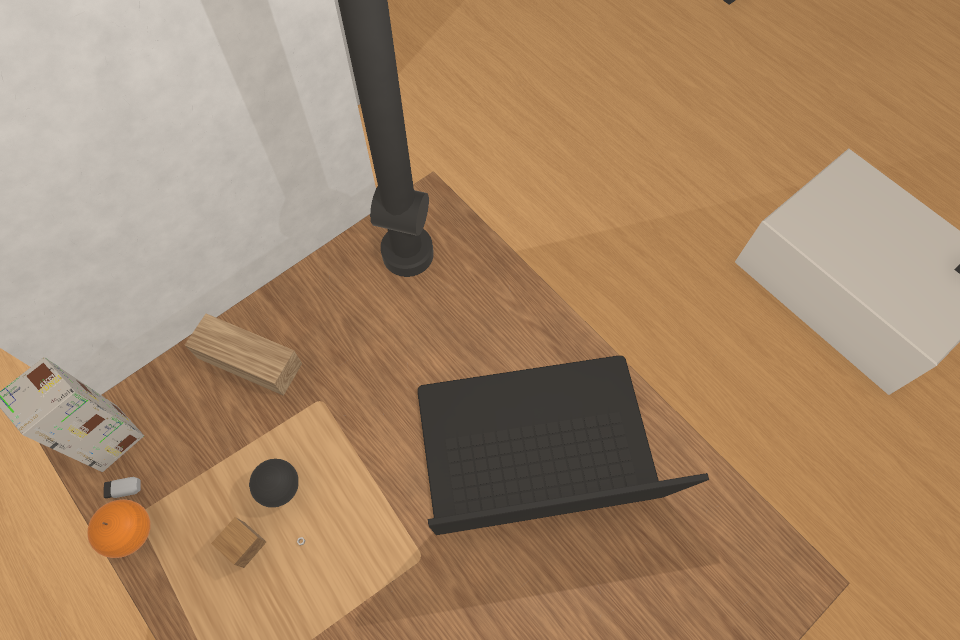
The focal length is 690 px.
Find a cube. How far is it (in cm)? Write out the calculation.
Pixel: (238, 542)
Edges: (224, 530), (253, 556)
Span in the image = √((253 − 224)² + (556 − 530)²) = 39 px
Real span ≈ 5.3 cm
Distance from the camera = focal length × real span ÷ span in the image = 690 × 5.3 ÷ 39 = 93.8 cm
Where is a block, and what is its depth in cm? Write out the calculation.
Pixel: (244, 354)
Edges: (194, 332), (294, 375)
Span in the image = √((294 − 194)² + (375 − 332)²) = 109 px
Real span ≈ 16.4 cm
Distance from the camera = focal length × real span ÷ span in the image = 690 × 16.4 ÷ 109 = 103.8 cm
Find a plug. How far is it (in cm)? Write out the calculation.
Pixel: (122, 487)
Edges: (104, 491), (140, 484)
Span in the image = √((140 − 104)² + (491 − 484)²) = 37 px
Real span ≈ 5.2 cm
Distance from the camera = focal length × real span ÷ span in the image = 690 × 5.2 ÷ 37 = 97.0 cm
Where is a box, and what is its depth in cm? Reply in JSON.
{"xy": [68, 416], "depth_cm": 87.2}
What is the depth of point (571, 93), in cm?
237.9
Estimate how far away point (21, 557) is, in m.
1.726
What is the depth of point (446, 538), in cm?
97.0
